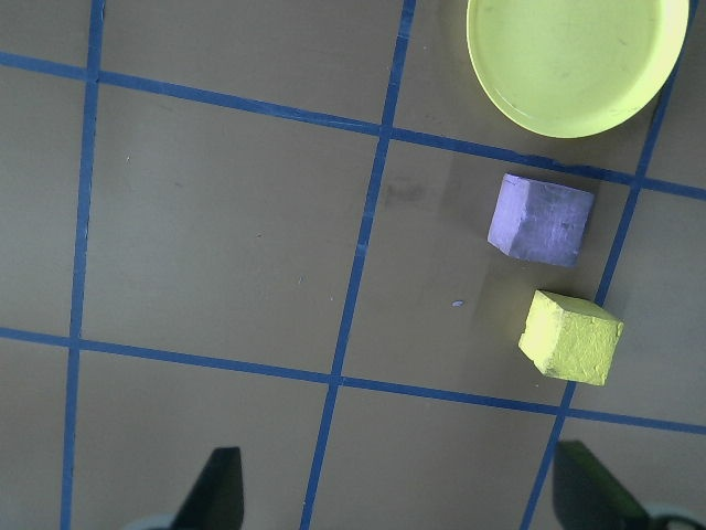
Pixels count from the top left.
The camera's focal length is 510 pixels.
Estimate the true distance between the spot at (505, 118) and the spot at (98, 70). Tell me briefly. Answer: roughly 13.4 in
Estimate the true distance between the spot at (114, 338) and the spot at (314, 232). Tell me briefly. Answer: roughly 8.4 in
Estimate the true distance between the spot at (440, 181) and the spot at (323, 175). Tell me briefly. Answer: roughly 4.1 in
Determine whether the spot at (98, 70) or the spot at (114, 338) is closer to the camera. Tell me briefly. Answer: The spot at (98, 70) is closest.
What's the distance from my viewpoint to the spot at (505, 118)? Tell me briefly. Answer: Maybe 17.5 in.
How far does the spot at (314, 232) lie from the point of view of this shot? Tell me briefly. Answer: Looks like 18.1 in.
